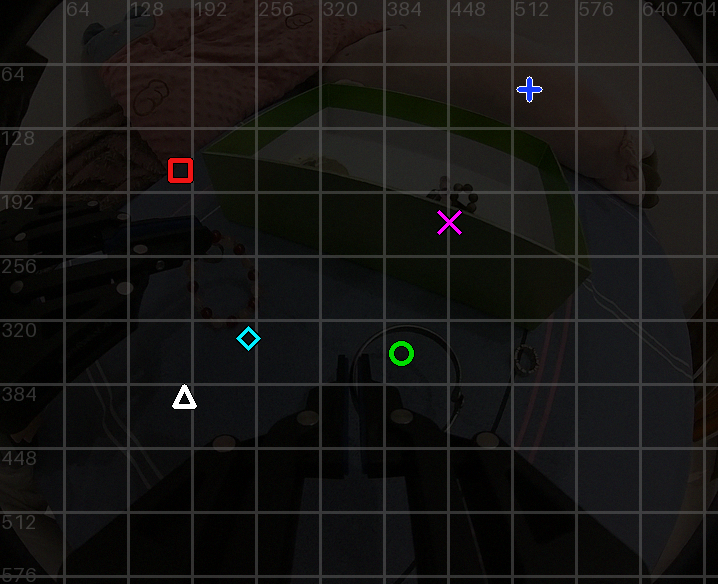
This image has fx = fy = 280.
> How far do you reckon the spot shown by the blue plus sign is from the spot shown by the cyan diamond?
47.3 centimeters
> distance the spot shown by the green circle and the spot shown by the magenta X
8.1 centimeters
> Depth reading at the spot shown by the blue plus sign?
26.2 centimeters
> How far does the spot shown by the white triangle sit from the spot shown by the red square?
27.5 centimeters
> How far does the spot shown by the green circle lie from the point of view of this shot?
16.3 centimeters
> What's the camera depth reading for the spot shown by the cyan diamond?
16.4 centimeters
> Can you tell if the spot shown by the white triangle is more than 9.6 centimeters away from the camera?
yes
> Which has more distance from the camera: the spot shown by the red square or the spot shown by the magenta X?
the spot shown by the red square
